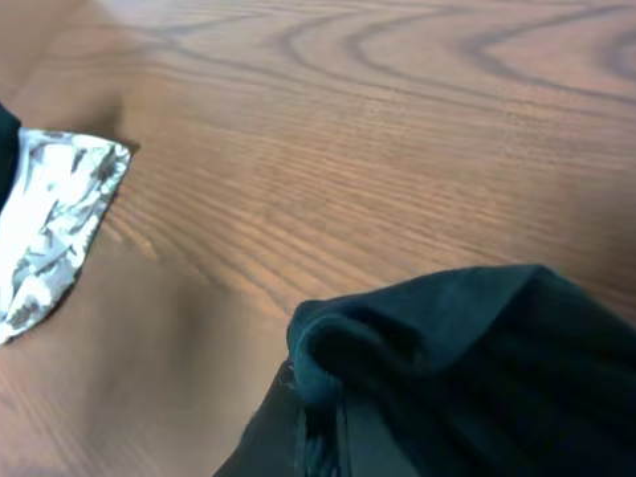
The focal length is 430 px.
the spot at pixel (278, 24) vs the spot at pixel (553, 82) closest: spot at pixel (553, 82)
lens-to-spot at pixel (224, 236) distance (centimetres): 36.5
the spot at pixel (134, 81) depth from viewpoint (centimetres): 53.5
